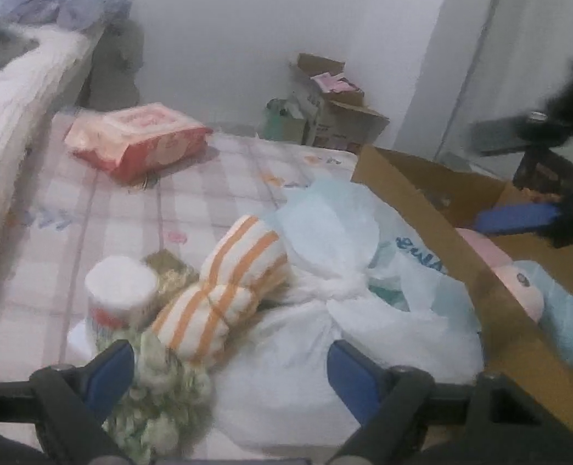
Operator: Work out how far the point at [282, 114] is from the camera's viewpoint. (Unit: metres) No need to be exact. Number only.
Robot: 1.92
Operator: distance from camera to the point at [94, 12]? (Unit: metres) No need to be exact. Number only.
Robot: 1.22
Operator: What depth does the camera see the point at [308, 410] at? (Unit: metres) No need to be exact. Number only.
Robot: 0.22
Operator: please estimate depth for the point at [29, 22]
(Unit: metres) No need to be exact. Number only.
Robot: 1.11
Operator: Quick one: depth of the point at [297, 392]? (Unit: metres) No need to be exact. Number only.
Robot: 0.23
